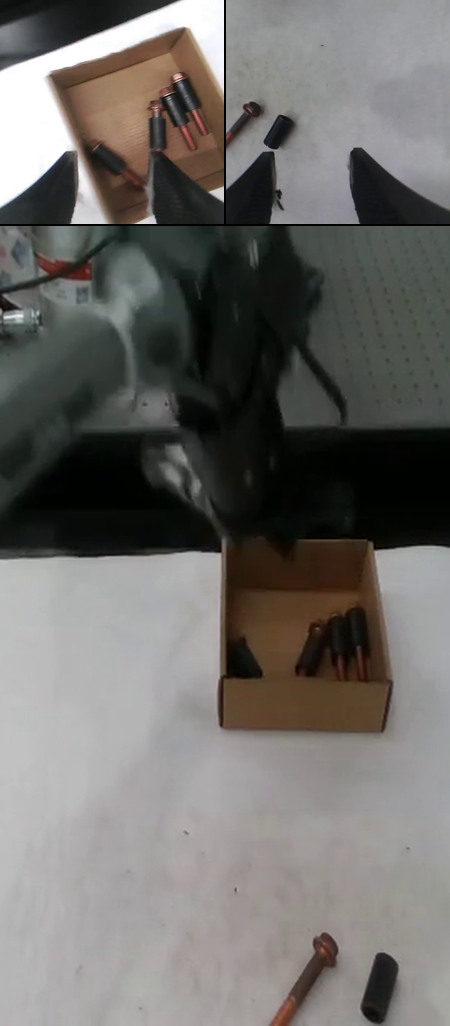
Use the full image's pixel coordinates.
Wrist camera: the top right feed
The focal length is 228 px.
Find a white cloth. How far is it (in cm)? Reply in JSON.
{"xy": [369, 56], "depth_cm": 20.4}
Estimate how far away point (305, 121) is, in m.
0.222
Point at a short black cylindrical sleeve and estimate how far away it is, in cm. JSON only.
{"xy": [278, 131], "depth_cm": 21.8}
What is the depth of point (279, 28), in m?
0.237
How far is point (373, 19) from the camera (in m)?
0.204
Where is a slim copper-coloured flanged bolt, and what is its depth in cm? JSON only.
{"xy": [239, 126], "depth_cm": 24.6}
